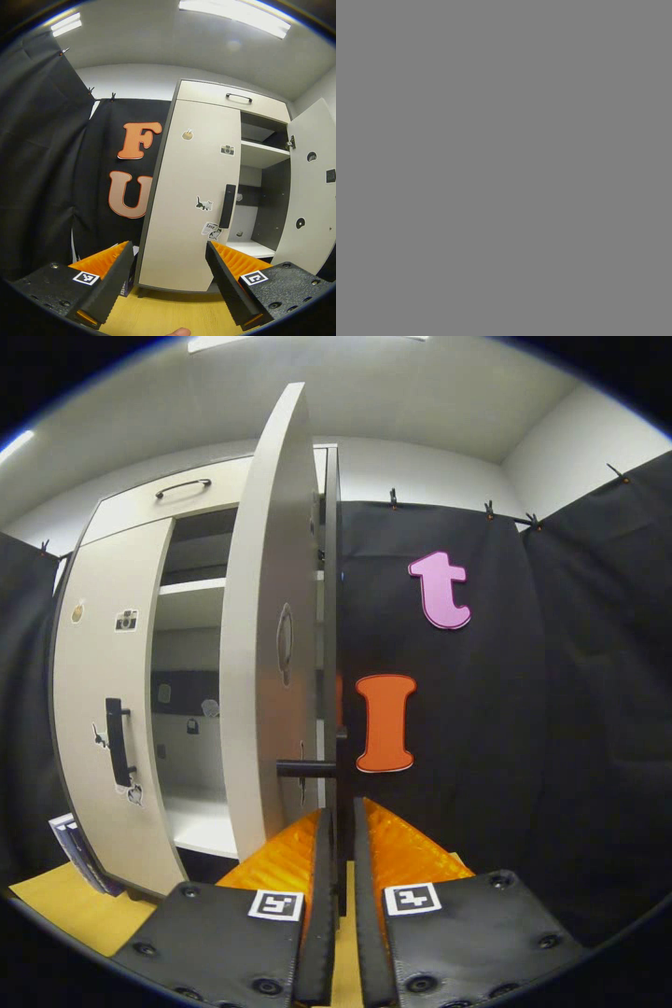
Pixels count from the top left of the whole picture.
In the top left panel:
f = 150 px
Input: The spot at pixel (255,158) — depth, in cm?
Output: 60.0
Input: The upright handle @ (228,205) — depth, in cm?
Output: 38.9
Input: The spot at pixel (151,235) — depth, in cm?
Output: 42.1
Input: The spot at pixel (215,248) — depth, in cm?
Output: 11.7
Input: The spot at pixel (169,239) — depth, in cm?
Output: 41.4
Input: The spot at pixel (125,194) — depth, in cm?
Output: 97.2
